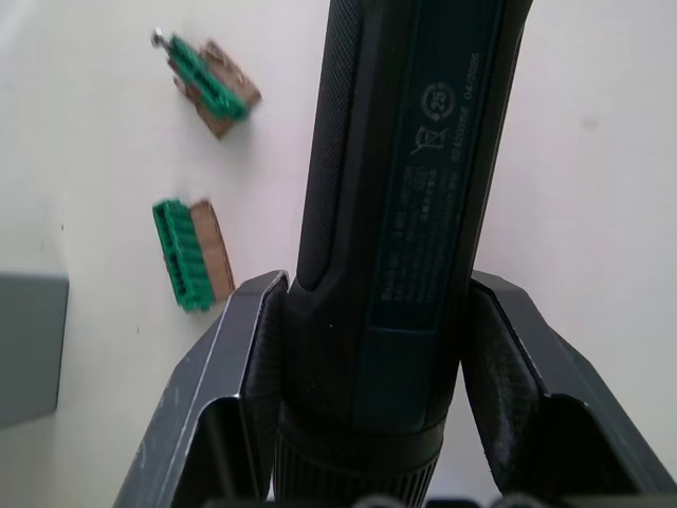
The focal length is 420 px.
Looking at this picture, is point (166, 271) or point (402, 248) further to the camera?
point (166, 271)

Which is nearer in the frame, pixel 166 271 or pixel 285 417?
pixel 285 417

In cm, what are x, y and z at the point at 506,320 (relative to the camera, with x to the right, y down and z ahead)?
(2.9, 1.2, 7.0)

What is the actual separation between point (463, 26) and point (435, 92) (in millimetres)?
11

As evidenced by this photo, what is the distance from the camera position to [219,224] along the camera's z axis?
17.8 centimetres

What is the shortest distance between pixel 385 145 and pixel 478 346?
42mm

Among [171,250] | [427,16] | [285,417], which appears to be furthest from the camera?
[171,250]

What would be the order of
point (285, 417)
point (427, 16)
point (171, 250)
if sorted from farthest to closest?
point (171, 250)
point (285, 417)
point (427, 16)

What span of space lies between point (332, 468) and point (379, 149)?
5.9 centimetres

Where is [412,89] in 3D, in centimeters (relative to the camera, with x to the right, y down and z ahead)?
(1.1, -2.5, 6.4)

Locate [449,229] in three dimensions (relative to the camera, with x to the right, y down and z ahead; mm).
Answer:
(18, -4, 69)

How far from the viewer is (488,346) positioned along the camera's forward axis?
0.243 ft

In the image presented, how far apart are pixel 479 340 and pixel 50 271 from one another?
0.228 meters

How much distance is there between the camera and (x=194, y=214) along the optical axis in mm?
180

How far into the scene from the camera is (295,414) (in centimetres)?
8.0

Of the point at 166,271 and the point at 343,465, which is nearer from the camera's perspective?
the point at 343,465

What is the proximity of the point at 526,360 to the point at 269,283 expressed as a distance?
49mm

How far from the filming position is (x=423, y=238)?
69mm

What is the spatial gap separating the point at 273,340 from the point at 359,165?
35 mm

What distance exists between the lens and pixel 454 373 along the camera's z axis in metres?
0.082

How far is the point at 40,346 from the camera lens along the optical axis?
20.7 cm

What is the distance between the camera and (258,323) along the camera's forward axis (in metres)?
0.071

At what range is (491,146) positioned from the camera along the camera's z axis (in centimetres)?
6.9
